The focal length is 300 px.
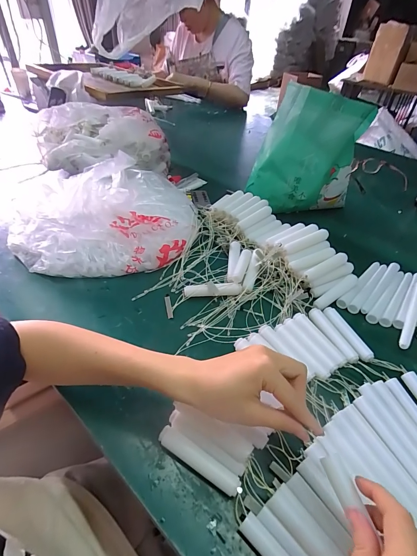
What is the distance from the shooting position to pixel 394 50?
1.79 meters

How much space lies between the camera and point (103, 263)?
497 millimetres

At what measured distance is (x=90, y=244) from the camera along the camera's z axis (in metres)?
0.51

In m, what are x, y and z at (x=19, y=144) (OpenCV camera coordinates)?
(-0.862, -0.609, 1.351)

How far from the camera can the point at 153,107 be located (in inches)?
49.83

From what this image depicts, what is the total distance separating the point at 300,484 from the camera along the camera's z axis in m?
0.28

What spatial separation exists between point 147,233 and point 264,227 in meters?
0.23

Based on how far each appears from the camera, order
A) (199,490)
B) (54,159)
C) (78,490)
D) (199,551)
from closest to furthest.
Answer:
(199,551)
(199,490)
(78,490)
(54,159)

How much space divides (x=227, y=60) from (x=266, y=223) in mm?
1043

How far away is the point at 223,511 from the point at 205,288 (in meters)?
0.28

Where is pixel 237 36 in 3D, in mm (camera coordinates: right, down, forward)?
(113, -959, 1176)

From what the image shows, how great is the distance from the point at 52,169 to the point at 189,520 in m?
0.77

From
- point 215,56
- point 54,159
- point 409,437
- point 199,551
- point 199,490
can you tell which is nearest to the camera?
point 199,551

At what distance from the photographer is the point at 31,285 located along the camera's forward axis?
18.65 inches

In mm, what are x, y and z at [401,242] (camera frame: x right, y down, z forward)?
(404, -75, 620)

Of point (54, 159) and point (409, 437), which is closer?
point (409, 437)

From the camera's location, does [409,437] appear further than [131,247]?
No

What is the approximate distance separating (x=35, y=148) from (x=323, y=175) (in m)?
1.34

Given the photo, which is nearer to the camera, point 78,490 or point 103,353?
point 103,353

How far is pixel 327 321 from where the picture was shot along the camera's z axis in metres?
0.43

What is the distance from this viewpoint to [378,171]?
0.85 metres

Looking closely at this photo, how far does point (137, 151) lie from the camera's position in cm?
67.2

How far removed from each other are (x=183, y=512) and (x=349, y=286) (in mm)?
385
